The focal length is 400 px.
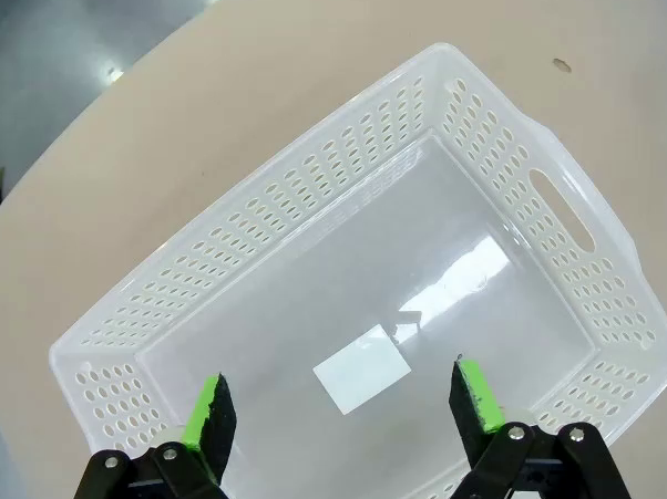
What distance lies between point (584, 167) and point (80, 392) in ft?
1.151

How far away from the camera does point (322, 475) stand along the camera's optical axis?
0.229m

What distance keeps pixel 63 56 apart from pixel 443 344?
214.0 cm

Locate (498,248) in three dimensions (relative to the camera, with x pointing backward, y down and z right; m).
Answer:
(-0.236, -0.001, 0.102)

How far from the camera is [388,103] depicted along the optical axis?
19.5cm

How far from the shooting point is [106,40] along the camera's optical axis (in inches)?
57.56

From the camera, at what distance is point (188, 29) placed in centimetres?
29.5

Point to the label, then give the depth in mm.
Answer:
(359,371), 237 mm

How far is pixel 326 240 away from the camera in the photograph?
0.252m

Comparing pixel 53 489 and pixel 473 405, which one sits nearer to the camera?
pixel 473 405

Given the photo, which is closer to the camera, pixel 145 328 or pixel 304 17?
pixel 145 328

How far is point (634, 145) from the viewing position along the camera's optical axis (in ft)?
0.758

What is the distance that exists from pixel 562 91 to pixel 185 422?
357 mm

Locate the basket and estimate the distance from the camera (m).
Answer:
(305, 194), 0.227 m

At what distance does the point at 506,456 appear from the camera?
0.267ft

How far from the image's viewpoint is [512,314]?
22.9cm

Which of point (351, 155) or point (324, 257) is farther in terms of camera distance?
point (324, 257)

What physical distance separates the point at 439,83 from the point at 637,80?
0.196 metres

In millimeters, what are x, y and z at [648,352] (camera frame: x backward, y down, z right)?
(-160, 54, 167)
